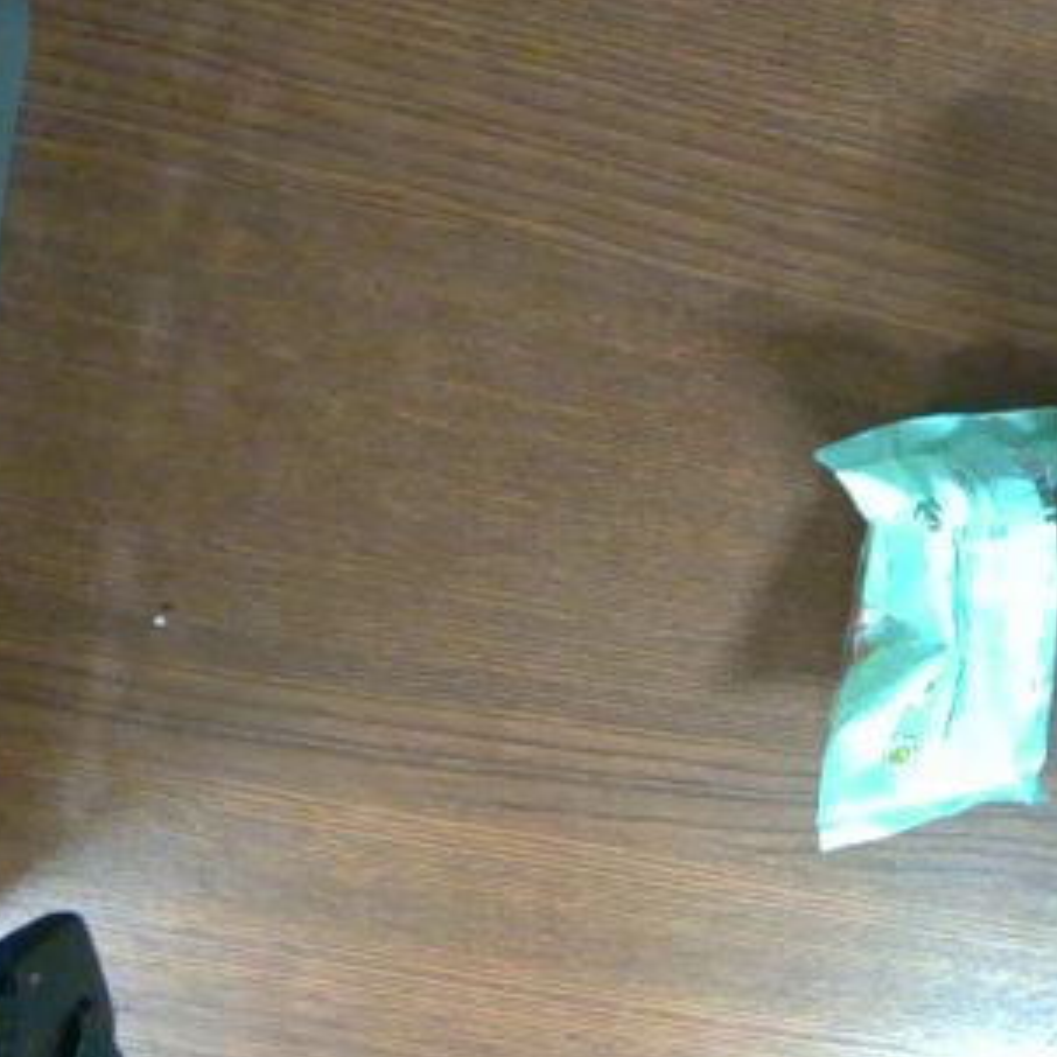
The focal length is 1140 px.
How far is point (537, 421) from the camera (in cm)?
33.7
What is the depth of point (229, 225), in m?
0.324
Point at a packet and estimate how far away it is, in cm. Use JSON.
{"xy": [946, 477], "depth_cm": 29.7}
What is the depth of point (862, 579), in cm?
31.5
